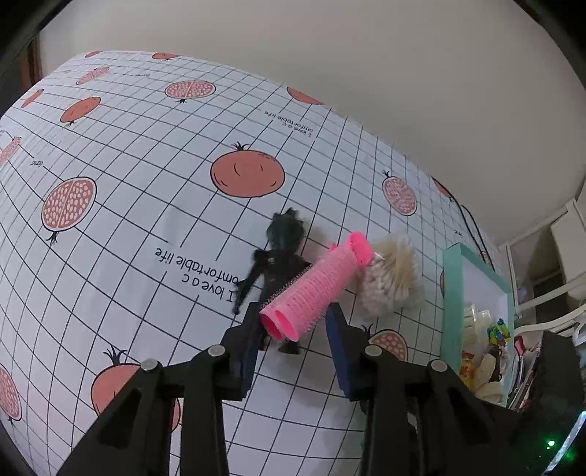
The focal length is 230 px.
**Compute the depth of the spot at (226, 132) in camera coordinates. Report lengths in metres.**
0.209 m from the camera.

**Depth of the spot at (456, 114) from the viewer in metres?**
It's 0.271 m away.

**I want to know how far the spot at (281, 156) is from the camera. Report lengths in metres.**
The spot at (281, 156) sits about 0.220 m away.

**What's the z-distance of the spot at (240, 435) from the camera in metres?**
Roughly 0.114 m from the viewpoint.

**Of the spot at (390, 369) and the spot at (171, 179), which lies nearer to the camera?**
It looks like the spot at (390, 369) is nearer.

